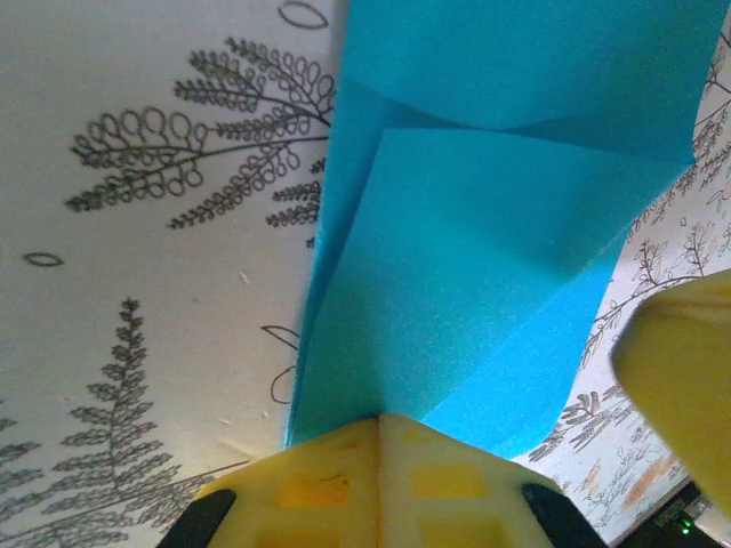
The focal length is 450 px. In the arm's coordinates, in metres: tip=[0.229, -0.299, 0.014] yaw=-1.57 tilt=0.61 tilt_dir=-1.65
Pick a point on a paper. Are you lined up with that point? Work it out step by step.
Paper: pixel (480, 287)
Going straight down, the gripper lands at: (376, 436)
Offset right in the picture: about 0.024 m
Offset up in the picture: about 0.029 m
Picture right, in the arm's axes = (cos(yaw), sin(yaw)) = (cos(-1.57), sin(-1.57)) = (0.001, -1.000)
Picture up, in the arm's axes = (-sin(yaw), cos(yaw)) = (1.000, 0.001)
Move = offset right * picture right + offset up * picture up = 0.024 * (0.001, -1.000) + 0.029 * (1.000, 0.001) = (0.029, -0.024) m
New position = tip + move = (0.229, -0.299) + (0.029, -0.024) = (0.258, -0.323) m
Distance to move = sqrt(0.029^2 + (-0.024)^2) = 0.038 m
Lined up (within 0.02 m)? 0.038 >= 0.02, so no
